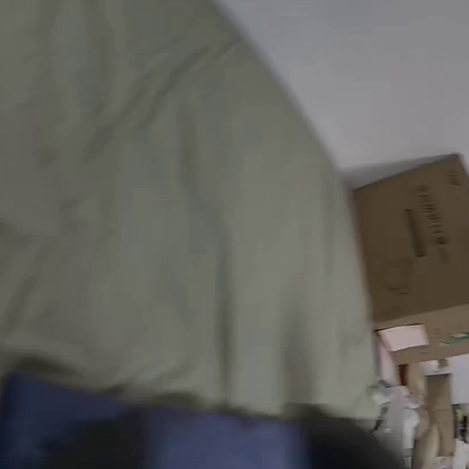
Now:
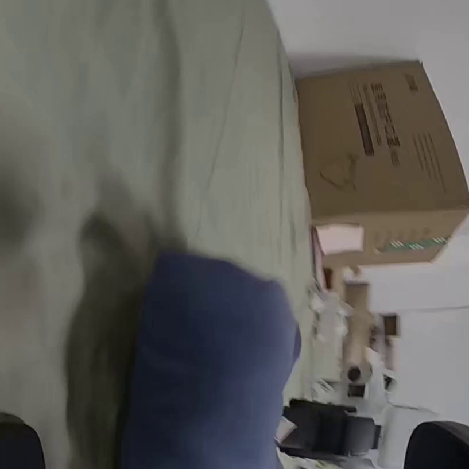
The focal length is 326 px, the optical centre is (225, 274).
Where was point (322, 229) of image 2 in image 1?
[385, 331]
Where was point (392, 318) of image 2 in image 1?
out of view
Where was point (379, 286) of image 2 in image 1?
[459, 375]
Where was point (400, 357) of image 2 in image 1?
out of view
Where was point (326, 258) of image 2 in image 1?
[397, 355]
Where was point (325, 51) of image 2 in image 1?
[375, 163]
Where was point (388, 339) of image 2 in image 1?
out of view
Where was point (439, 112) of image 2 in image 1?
out of view
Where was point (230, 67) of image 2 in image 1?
[281, 235]
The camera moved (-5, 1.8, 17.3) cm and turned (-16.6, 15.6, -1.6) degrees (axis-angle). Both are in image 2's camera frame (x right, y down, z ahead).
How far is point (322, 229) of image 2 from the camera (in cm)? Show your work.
In image 1: (385, 331)
Lens distortion: too large to triangulate
Depth by eye ≈ 95.5 cm
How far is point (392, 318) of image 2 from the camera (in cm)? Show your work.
In image 1: out of view, so can't triangulate
Depth by eye ≈ 302.5 cm
